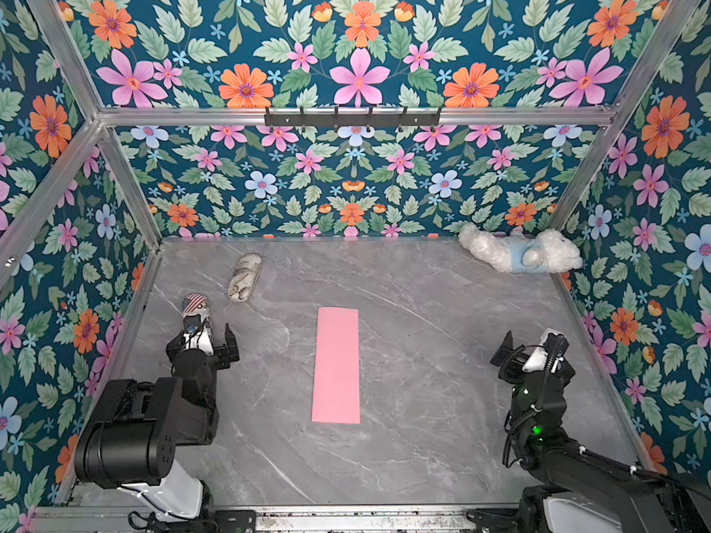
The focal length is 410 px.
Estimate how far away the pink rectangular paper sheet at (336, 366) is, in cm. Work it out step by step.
True span: about 10.7 cm
Opposite edges: (314, 366), (359, 366)
Span in pixels = 359 - 314 = 45 px
Depth = focal length * true span / span in pixels = 410 * 10.7 / 45 = 97.5 cm
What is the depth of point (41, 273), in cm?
81.8
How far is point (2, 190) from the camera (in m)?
0.711
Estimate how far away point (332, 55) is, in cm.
85.6
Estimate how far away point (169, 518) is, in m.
0.622
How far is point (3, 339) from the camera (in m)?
0.718
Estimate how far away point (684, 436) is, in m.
0.795
